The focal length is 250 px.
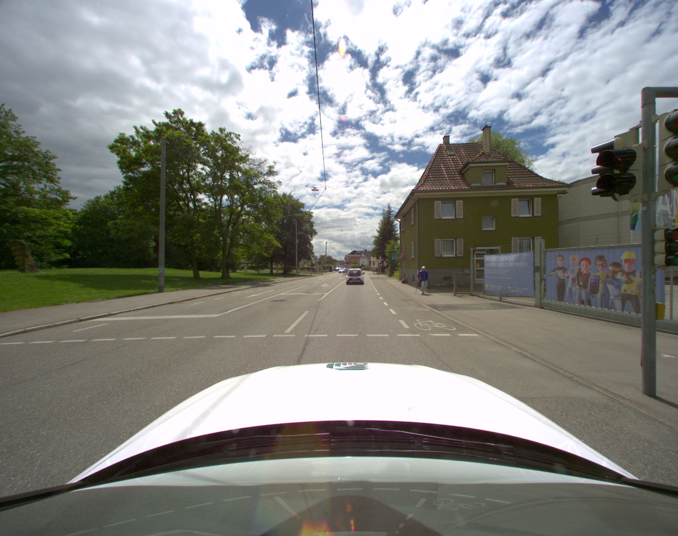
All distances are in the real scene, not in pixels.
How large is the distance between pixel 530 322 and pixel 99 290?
841 inches

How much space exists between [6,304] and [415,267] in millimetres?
21453

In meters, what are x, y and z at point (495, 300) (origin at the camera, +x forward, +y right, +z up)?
(10.92, 6.54, -1.43)

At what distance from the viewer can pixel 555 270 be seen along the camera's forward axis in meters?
8.46

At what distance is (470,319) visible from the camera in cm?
731

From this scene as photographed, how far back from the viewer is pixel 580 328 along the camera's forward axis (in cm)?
608

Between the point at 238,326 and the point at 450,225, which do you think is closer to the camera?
the point at 238,326

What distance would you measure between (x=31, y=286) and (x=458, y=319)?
22977mm

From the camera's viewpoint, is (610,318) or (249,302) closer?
(610,318)

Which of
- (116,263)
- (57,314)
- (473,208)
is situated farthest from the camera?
(116,263)

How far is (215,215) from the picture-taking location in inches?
1137

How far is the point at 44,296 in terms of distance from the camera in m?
12.7

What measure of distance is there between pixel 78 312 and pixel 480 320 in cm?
1383

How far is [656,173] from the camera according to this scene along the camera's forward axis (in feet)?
9.46

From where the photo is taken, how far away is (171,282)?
2227cm

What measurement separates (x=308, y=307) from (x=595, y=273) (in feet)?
29.8

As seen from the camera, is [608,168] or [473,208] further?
[473,208]

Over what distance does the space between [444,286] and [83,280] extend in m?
26.5

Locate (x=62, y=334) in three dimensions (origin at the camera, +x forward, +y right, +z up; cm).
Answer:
(655, -726, -174)

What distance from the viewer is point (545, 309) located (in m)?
8.57

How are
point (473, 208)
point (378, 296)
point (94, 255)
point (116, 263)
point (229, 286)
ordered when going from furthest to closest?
point (94, 255) → point (116, 263) → point (229, 286) → point (473, 208) → point (378, 296)

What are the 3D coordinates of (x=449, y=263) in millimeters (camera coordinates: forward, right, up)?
(18469, 7684, 194)

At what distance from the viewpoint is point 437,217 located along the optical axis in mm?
18459
